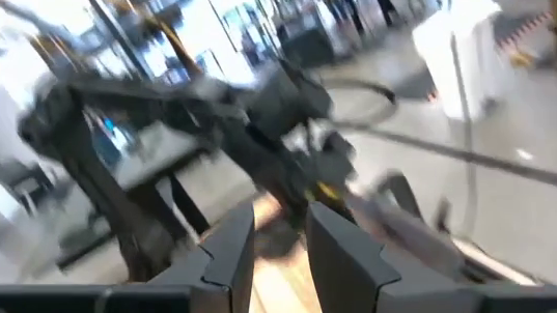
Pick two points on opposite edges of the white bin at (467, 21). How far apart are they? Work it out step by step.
Physical size: about 57.8 cm
Opposite edges: (450, 11), (489, 98)
Size in the image = sqrt((489 - 450)^2 + (98 - 11)^2) = 95 px
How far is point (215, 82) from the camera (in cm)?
39.4
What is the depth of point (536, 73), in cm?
209.4
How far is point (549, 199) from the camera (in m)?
1.347
